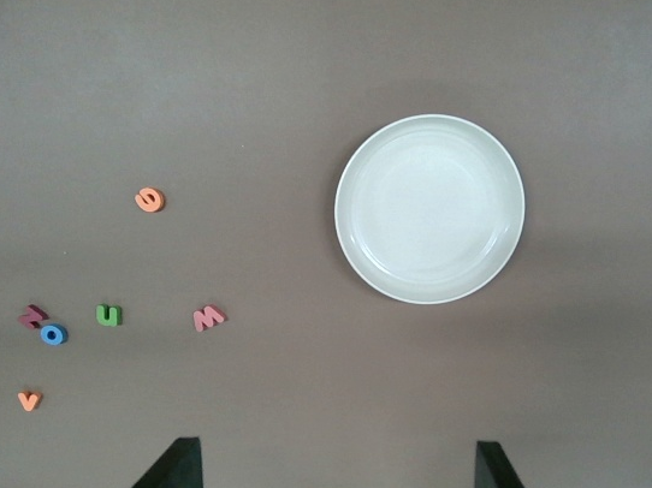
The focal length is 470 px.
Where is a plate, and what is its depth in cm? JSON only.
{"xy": [431, 201], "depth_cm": 50.1}
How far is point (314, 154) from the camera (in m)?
0.491
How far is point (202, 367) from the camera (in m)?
0.562
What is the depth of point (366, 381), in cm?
56.8
